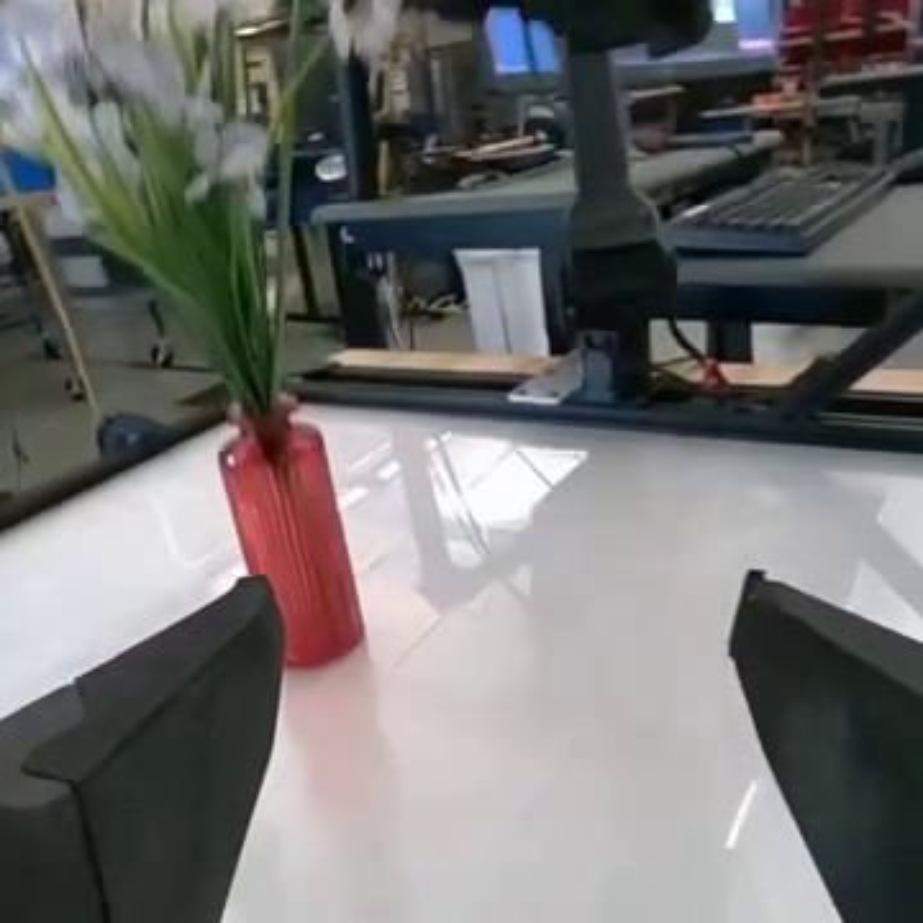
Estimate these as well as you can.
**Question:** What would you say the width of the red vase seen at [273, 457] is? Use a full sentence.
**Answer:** The physical width of the red vase seen at [273, 457] comes out to 5 cm.

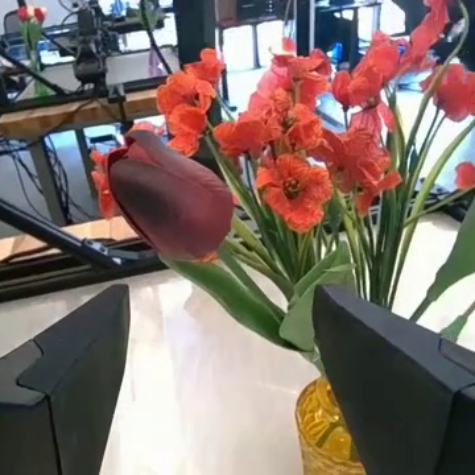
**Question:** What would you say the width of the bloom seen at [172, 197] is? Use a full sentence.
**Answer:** The physical width of the bloom seen at [172, 197] comes out to 3 cm.

